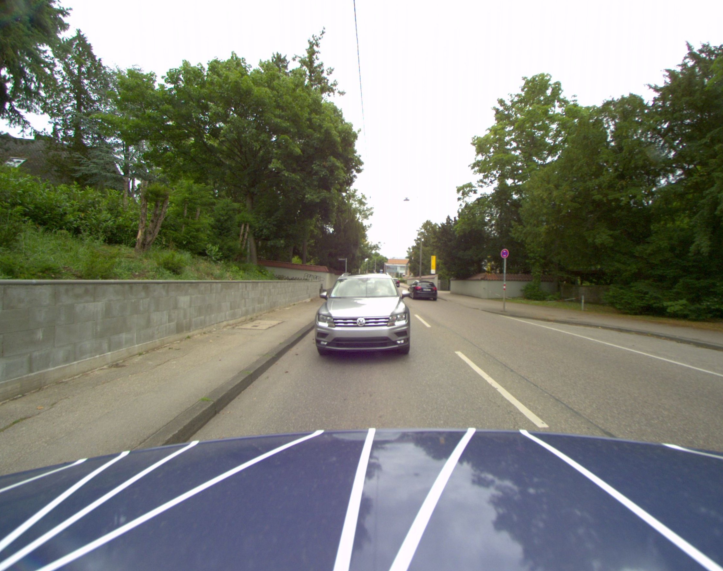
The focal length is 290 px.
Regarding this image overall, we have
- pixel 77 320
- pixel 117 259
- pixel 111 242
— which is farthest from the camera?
pixel 111 242

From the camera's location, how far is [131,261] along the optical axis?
27.7 ft

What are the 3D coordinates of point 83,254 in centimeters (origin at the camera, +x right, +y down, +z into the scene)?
(-614, -70, 680)

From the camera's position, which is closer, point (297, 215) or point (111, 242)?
point (111, 242)

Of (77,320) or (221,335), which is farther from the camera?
(221,335)

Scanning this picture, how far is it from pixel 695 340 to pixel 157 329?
13.5 meters

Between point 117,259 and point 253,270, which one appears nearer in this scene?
point 117,259

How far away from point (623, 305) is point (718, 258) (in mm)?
3558

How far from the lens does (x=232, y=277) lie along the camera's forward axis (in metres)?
12.3

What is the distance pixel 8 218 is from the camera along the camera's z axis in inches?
242

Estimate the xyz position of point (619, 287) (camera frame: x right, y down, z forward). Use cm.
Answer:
(1196, 10, 1314)

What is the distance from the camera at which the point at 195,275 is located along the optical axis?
9.66 m

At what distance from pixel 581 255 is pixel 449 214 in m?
13.4

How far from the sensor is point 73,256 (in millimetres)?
6428

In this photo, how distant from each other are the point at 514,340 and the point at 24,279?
31.6ft

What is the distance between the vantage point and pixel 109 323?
178 inches

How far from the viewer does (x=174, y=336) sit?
19.7 ft

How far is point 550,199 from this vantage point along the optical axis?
12.5 m

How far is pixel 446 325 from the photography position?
1000 centimetres

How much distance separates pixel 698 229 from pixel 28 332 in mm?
16901

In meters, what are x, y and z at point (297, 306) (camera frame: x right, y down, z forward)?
(-3.13, 1.06, 14.96)

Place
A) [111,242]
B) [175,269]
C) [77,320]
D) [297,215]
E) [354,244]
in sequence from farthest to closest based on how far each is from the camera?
[354,244] > [297,215] > [111,242] > [175,269] > [77,320]

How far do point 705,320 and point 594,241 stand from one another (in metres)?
5.11
